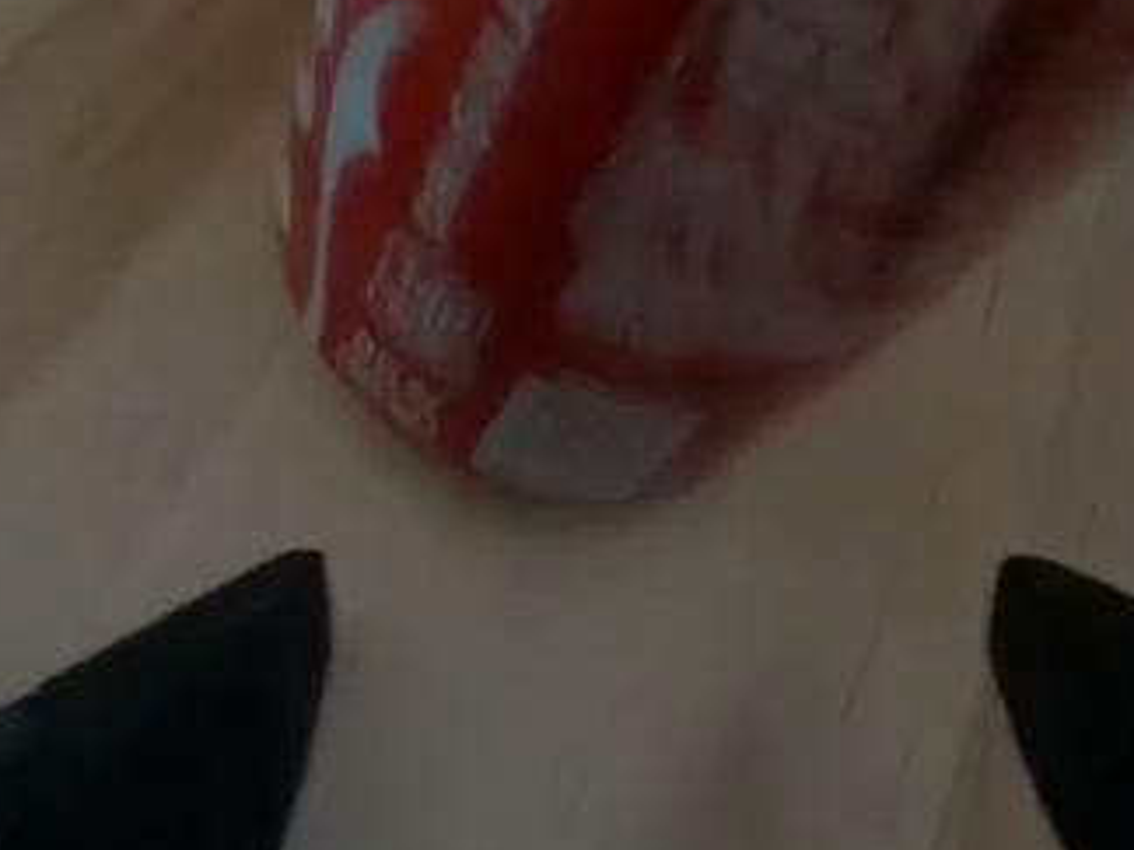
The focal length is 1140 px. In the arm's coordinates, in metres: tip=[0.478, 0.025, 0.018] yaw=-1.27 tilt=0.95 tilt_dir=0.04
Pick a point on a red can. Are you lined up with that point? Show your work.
Red can: at (743, 22)
Spot straight below the gripper: (625, 655)
Error right in the picture ≈ -0.018 m (measured in the arm's xy plane; from this camera angle, the point appears right of the landing spot)
Error up in the picture ≈ 0.015 m
Picture right, in the arm's axes = (cos(yaw), sin(yaw)) = (cos(-1.27), sin(-1.27)) = (0.296, -0.955)
Picture up, in the arm's axes = (-sin(yaw), cos(yaw)) = (0.955, 0.296)
Move = error right × picture right + error up × picture up = -0.018 × (0.296, -0.955) + 0.015 × (0.955, 0.296) = (0.009, 0.022) m
New position = tip + move = (0.478, 0.025) + (0.009, 0.022) = (0.487, 0.047) m
Distance to move = √(0.009² + 0.022²) = 0.024 m
Lined up (within 0.02 m)? 0.024 ≥ 0.02, so no
